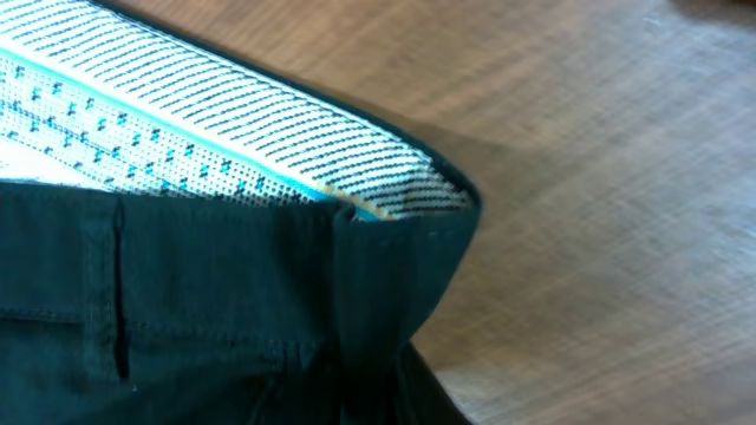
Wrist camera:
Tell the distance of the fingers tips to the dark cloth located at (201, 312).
about 47 mm
